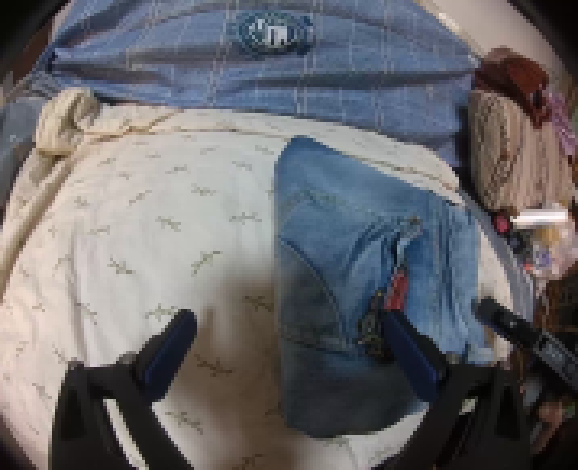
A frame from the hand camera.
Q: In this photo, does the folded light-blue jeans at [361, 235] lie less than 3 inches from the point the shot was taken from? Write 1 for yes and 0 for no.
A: 0
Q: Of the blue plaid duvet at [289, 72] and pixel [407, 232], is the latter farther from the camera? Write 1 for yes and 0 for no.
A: 0
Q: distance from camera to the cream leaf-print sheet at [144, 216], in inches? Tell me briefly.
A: 7 inches from the camera.
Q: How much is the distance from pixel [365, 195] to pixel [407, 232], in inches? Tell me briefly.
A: Roughly 2 inches.
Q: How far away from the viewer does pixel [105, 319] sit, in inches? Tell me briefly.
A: 5 inches, roughly.
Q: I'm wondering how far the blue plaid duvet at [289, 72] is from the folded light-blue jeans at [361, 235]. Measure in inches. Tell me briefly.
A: roughly 13 inches
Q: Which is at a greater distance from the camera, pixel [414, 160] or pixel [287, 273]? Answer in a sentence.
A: The farther one is pixel [414, 160].
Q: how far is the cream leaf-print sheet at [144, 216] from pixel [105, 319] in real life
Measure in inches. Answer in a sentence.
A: It's about 4 inches.
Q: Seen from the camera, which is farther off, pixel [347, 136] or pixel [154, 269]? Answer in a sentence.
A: Pixel [347, 136] is farther.
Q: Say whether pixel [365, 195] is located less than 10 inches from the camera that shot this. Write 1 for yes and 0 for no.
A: 1
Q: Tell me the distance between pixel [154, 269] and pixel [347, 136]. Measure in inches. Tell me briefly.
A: Roughly 14 inches in a straight line.
